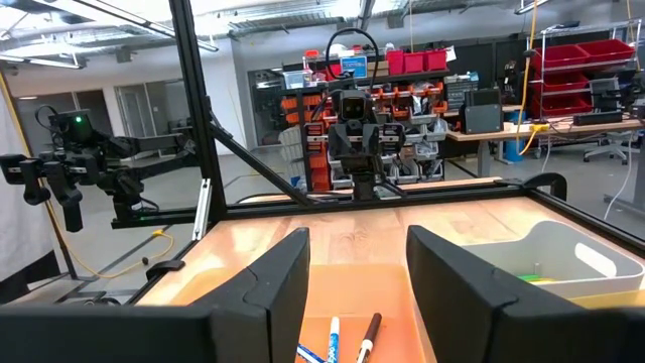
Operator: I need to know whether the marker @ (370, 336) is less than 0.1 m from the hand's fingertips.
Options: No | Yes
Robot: No
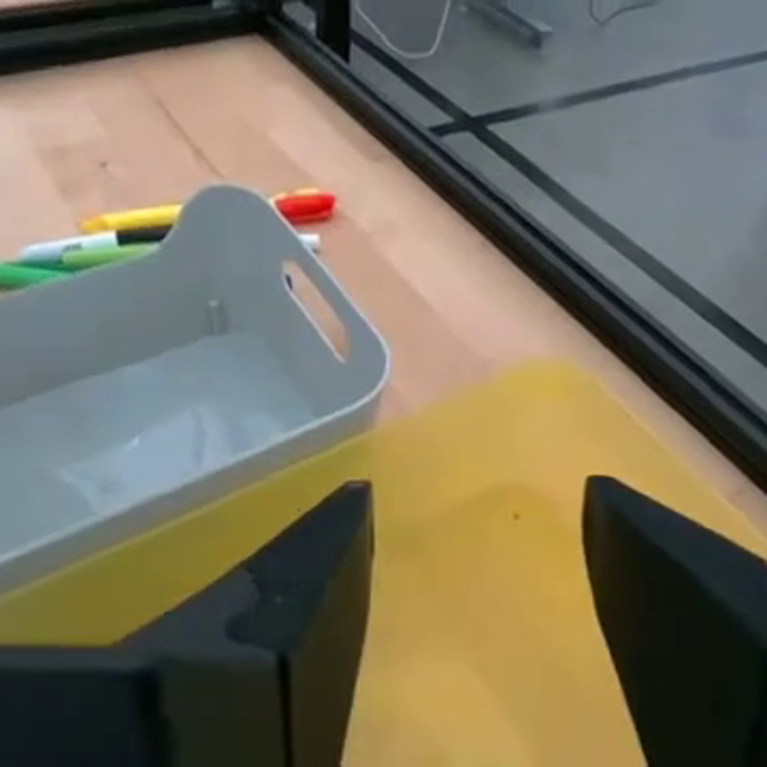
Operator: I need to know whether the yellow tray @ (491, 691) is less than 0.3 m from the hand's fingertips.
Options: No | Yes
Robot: Yes
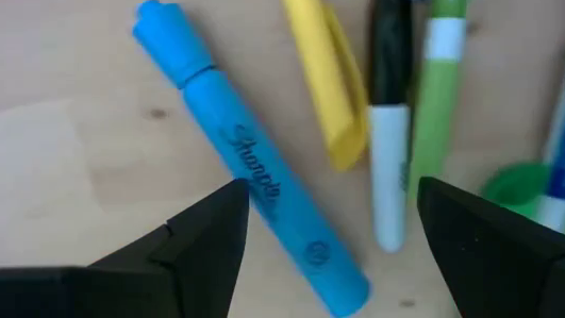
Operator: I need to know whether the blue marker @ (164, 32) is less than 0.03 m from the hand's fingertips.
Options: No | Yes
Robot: No
